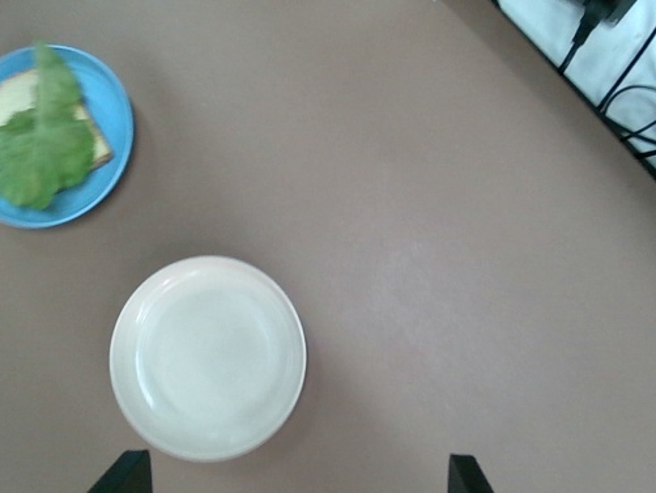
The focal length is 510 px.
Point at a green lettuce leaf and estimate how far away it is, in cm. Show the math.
Pixel: (39, 154)
Edges: (12, 201), (76, 82)
Size in pixels = sqrt((76 - 12)^2 + (201 - 82)^2) = 135 px
True size ≈ 14.2 cm
Depth = focal length * true size / size in pixels = 510 * 14.2 / 135 = 53.6 cm
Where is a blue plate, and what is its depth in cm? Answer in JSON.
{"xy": [106, 100], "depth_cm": 53.9}
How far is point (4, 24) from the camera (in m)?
0.569
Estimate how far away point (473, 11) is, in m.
0.536
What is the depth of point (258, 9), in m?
0.552
